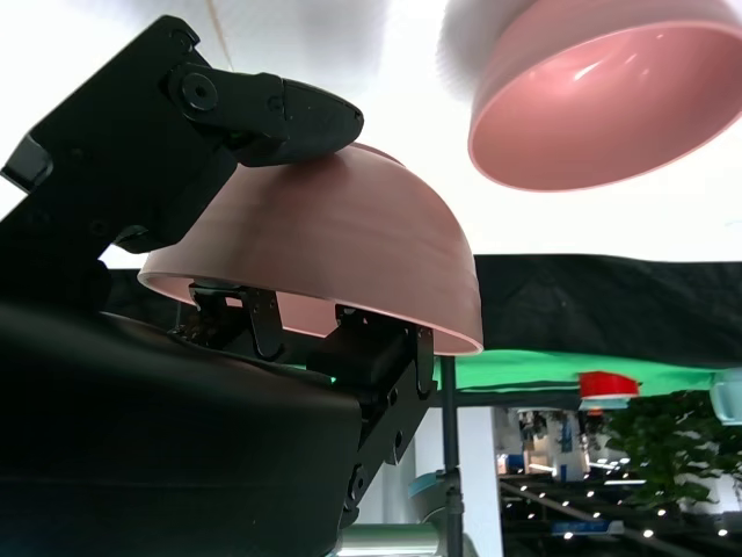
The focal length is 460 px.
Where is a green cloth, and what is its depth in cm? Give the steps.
Position in the image: (493, 368)
Edges: (457, 370), (711, 377)
Size in pixels = sqrt((711 - 457)^2 + (377 - 370)^2) = 254 px
Real size: about 45.1 cm
Distance = focal length * real size / size in pixels = 460 * 45.1 / 254 = 81.7 cm
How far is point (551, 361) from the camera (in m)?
0.760
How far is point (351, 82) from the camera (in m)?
0.258
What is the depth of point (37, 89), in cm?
25.3
